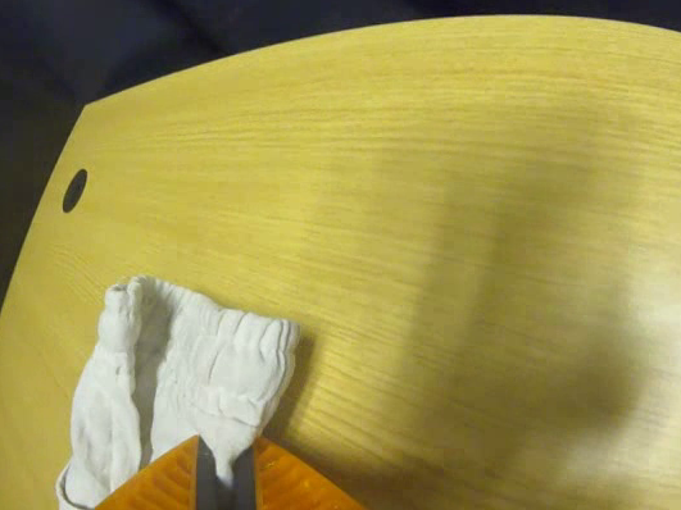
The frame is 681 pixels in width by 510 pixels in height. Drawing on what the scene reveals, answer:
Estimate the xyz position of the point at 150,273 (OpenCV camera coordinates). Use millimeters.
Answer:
(-121, 14, 242)

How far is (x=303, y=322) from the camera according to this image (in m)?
0.170

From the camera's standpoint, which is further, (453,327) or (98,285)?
(98,285)

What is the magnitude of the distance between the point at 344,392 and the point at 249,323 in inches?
1.88

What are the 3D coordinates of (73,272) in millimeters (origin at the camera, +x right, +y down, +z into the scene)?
(-234, 17, 308)

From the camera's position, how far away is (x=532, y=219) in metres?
0.132

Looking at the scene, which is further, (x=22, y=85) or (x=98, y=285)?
(x=22, y=85)

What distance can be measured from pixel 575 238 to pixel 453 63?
10.3cm

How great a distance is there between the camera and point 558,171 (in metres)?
0.132

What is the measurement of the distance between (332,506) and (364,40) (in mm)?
234

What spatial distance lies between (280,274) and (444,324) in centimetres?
8.2

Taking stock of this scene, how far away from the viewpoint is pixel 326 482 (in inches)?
3.90

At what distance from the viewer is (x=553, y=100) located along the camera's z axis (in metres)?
0.138

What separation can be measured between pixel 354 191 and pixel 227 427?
0.395 ft

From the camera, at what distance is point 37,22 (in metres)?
0.357

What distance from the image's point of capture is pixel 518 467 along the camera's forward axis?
0.106 meters

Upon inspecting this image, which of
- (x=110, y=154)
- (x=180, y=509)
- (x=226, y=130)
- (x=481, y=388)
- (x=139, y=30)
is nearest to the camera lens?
(x=180, y=509)

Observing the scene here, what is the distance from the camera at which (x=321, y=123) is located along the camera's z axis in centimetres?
20.3

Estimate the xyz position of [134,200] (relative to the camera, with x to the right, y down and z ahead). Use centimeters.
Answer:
(-15.9, -5.0, 28.8)

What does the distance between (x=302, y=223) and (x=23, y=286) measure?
401 millimetres

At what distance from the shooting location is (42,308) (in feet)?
1.062

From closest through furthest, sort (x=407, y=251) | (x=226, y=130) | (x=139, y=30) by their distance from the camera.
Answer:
(x=407, y=251) → (x=226, y=130) → (x=139, y=30)

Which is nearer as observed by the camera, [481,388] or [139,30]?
[481,388]
